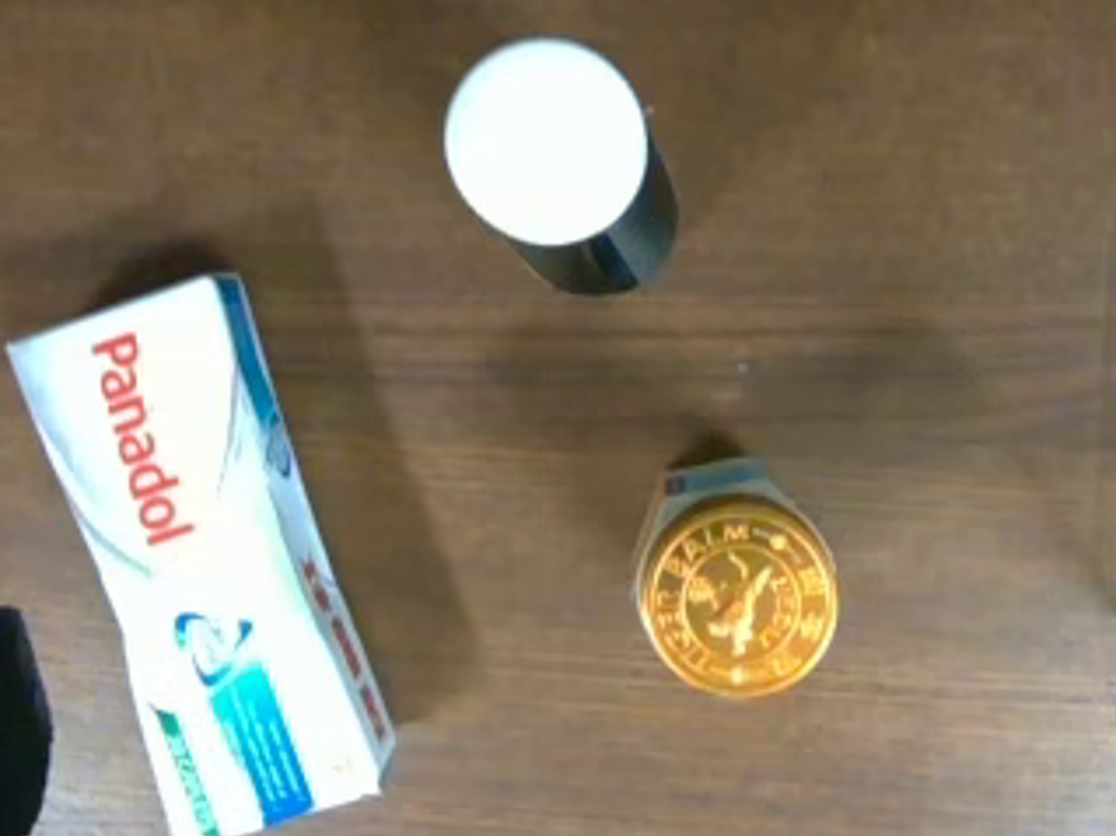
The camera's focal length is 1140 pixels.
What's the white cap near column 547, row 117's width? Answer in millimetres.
30 mm
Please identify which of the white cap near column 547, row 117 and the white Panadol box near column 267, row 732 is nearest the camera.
That's the white cap.
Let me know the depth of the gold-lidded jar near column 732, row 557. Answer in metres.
It's about 0.225 m away.
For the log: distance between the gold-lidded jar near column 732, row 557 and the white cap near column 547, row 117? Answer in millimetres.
approx 104 mm
